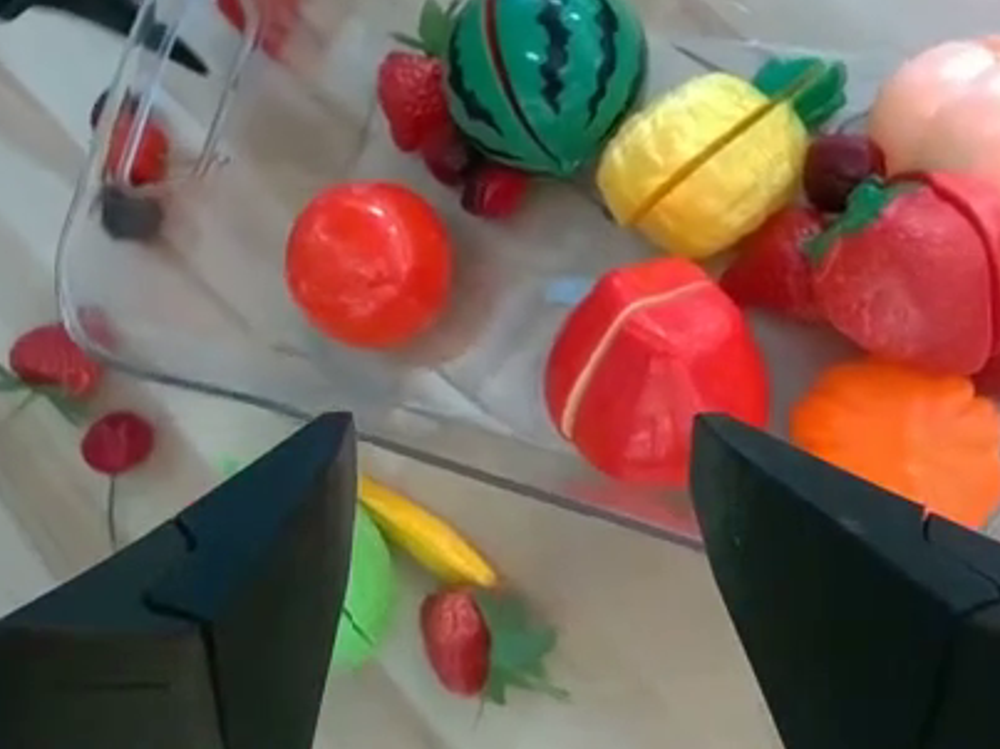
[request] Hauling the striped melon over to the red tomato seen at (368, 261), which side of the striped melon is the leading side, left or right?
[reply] Left.
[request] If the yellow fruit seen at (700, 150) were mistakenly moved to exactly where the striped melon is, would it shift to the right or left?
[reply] Left.
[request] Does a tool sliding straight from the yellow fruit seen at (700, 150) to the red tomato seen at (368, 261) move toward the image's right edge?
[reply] No.
